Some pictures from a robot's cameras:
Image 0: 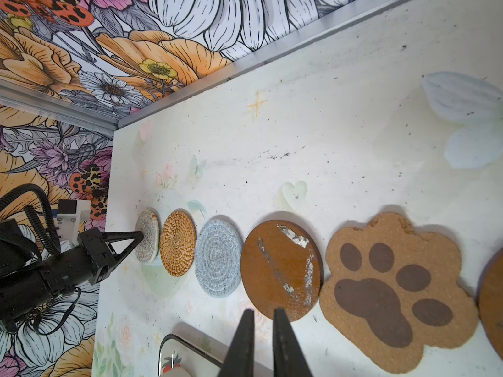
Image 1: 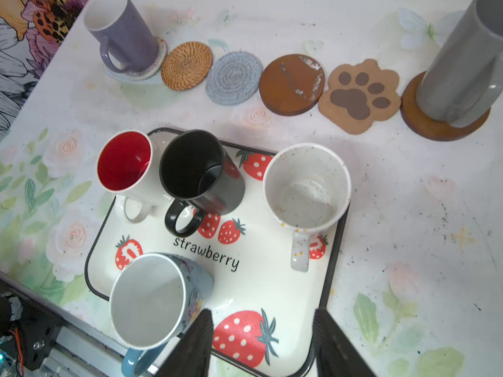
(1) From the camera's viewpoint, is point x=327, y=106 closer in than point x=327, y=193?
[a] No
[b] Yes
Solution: [a] No
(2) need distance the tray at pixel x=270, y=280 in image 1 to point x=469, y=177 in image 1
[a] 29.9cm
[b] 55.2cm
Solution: [a] 29.9cm
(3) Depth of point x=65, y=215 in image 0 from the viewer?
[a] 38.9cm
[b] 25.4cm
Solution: [a] 38.9cm
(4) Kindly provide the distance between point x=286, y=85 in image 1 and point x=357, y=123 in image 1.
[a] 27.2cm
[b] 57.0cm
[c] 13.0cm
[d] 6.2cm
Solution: [c] 13.0cm
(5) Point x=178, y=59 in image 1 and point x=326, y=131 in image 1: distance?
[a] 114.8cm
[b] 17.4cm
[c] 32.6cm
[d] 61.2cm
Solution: [c] 32.6cm
